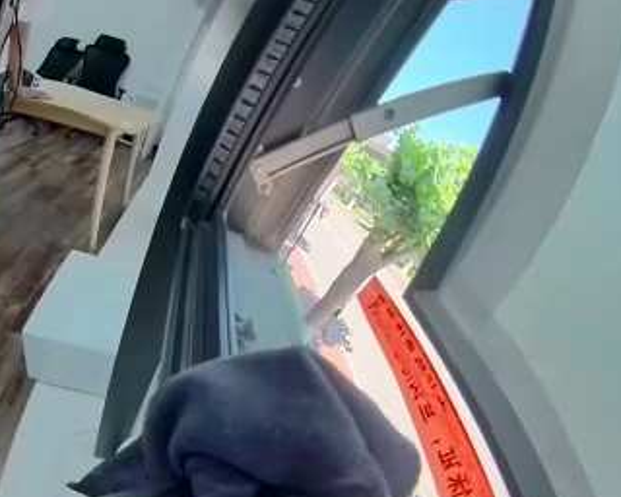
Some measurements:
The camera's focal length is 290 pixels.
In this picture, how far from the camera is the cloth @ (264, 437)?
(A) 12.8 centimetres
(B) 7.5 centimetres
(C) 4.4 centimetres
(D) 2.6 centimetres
B
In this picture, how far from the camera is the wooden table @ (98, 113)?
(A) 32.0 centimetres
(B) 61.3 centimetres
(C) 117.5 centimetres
C
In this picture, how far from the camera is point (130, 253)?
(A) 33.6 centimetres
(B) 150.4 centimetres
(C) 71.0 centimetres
B
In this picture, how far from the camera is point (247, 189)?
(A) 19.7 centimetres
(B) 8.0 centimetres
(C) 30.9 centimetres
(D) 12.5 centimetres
C
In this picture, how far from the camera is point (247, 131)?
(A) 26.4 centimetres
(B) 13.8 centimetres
A
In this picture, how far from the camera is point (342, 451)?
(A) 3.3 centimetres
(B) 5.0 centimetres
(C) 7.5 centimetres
C
